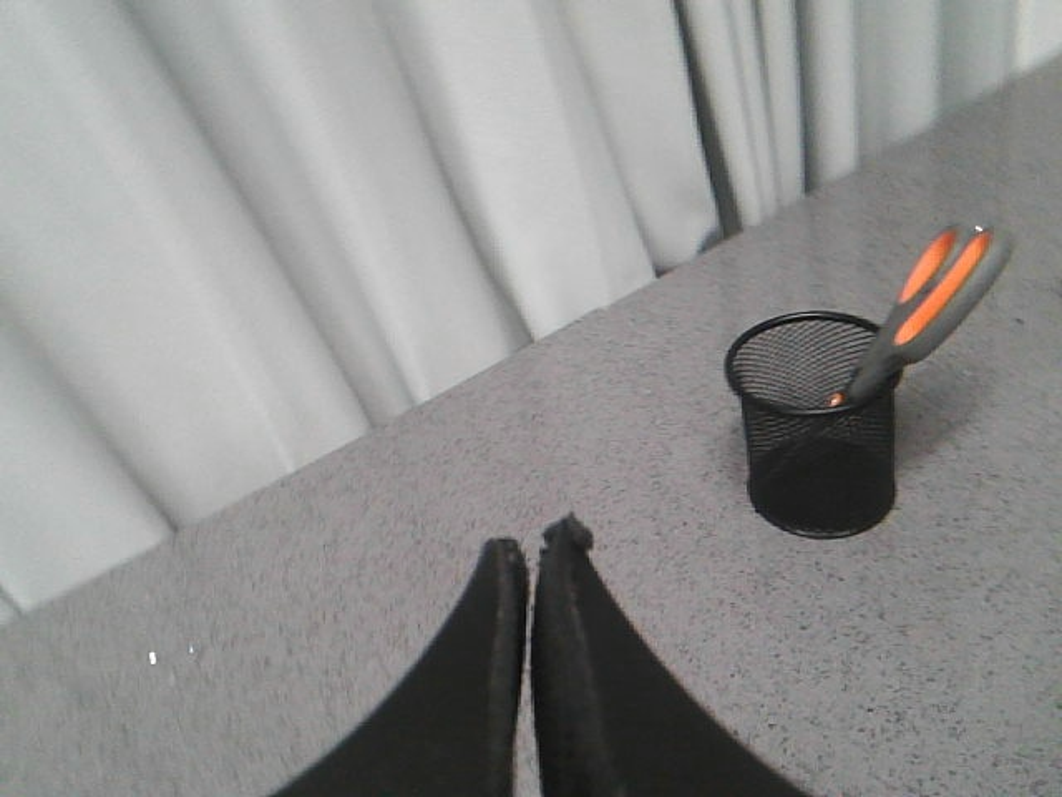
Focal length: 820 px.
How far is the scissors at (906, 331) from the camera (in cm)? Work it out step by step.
Physical size ≈ 10.2 cm
Edge pixels: (849, 403), (990, 227)
Size in pixels = sqrt((990 - 849)^2 + (403 - 227)^2) = 226 px
Distance from the camera = focal length * physical size / size in pixels = 820 * 10.2 / 226 = 37.0 cm
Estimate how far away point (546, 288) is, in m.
0.662
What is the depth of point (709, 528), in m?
0.482
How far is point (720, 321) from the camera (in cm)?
64.6
